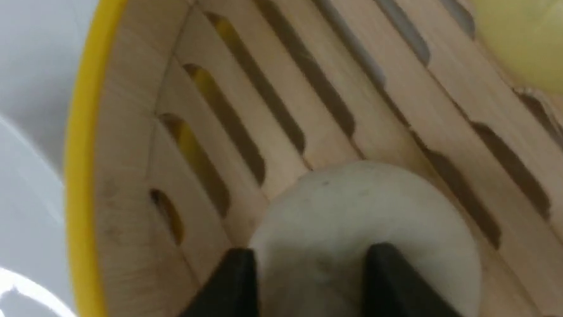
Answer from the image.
Answer this for the image: the point at [253, 293] closer to the camera than the point at [279, 188]?
A: No
B: Yes
Answer: B: Yes
Distance, the point at [329, 11] to the point at [21, 106]?
A: 8 cm
B: 12 cm
C: 6 cm
Answer: B: 12 cm
What depth would a depth sensor at the camera report for the point at [293, 49]?
A: 10 cm
B: 27 cm
C: 17 cm
Answer: C: 17 cm
How far is the point at [264, 68] away from the point at [293, 49] in centimeters? No need to be exact.
Answer: 1 cm.
Not the pixel distance, the real one: how far is the point at [279, 188] from the point at [303, 227]?
A: 4 cm
B: 8 cm
Answer: A: 4 cm
Looking at this photo, would you say the point at [303, 227] is nearer to the camera than the point at [329, 11]?
A: Yes
B: No
Answer: A: Yes
Say the depth of the point at [264, 68].
A: 27 cm
B: 17 cm
C: 6 cm
D: 10 cm
Answer: B: 17 cm
What's the distance from my viewpoint to the point at [21, 106]?
A: 39 cm
B: 72 cm
C: 132 cm
D: 21 cm
Answer: D: 21 cm
